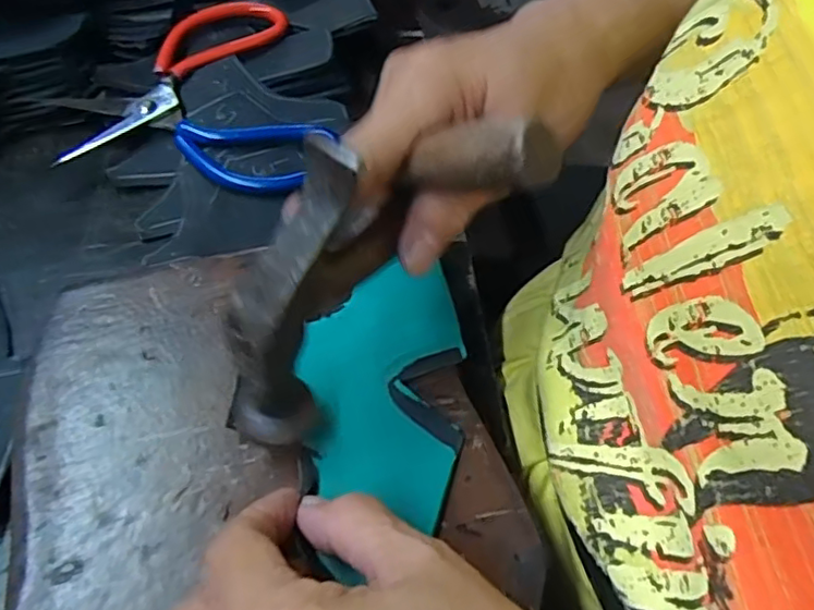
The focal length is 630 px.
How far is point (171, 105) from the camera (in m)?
0.386
